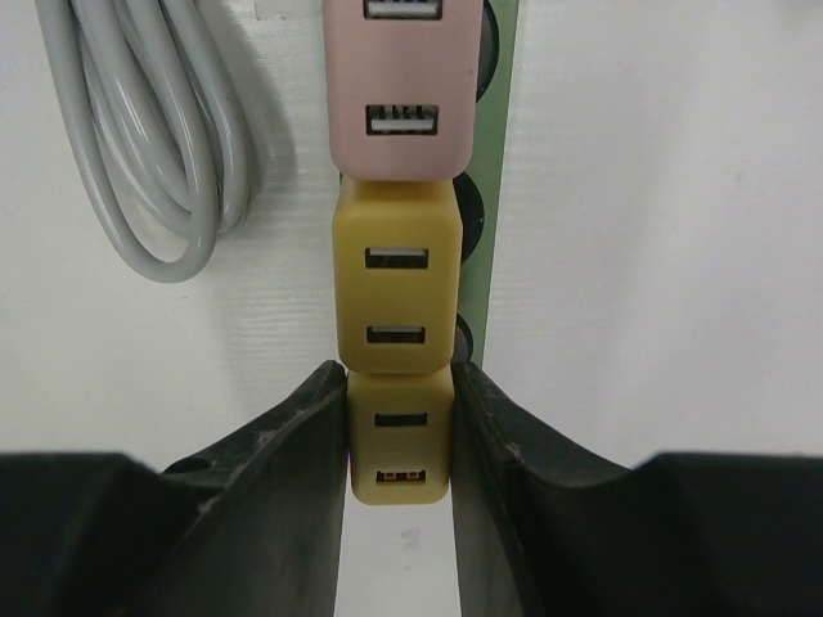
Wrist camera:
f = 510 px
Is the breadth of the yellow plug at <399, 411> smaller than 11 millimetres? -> no
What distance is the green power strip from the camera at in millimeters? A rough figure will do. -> The scene depth at the green power strip is 138 millimetres.
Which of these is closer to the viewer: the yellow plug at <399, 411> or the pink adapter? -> Weighing the yellow plug at <399, 411> against the pink adapter for camera distance, the nearer is the pink adapter.
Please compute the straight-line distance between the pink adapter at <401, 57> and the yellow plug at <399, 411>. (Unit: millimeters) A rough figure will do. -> Going straight from the pink adapter at <401, 57> to the yellow plug at <399, 411> covers 75 millimetres.
